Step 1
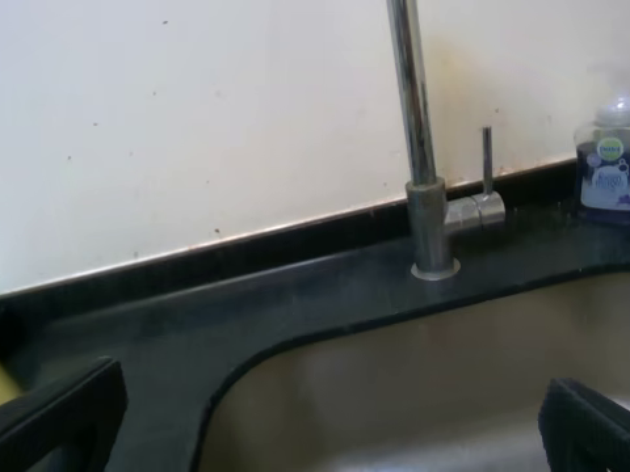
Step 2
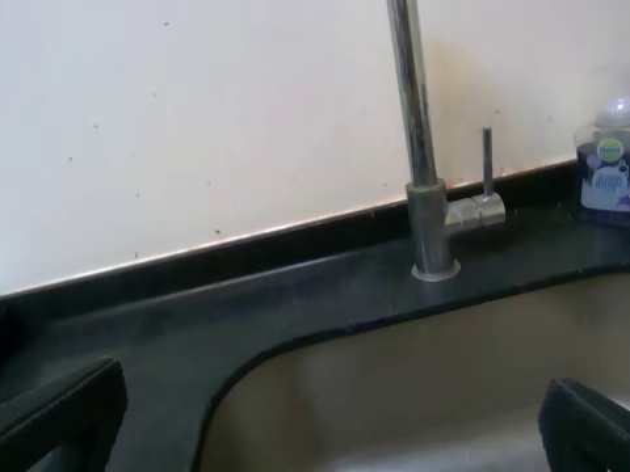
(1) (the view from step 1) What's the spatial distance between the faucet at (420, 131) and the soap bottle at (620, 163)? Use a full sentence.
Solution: As the crow flies, the faucet at (420, 131) to the soap bottle at (620, 163) is 19.8 cm.
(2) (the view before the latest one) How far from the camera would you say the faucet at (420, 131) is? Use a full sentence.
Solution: The estimated depth of the faucet at (420, 131) from the camera is 35.0 cm.
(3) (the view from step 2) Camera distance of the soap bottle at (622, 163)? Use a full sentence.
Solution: From where the picture was taken, the soap bottle at (622, 163) is about 38.2 cm away.
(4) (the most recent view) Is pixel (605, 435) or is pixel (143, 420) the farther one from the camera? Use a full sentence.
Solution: As for pixel (605, 435) and pixel (143, 420), the farther away is pixel (143, 420).
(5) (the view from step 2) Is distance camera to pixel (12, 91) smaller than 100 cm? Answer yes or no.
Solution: yes
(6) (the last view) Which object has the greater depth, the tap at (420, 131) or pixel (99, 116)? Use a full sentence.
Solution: Between the tap at (420, 131) and pixel (99, 116), the one lying at greater depth is pixel (99, 116).
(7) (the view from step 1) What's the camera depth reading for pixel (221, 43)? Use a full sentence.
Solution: Pixel (221, 43) appears at a camera distance of 41.4 cm.
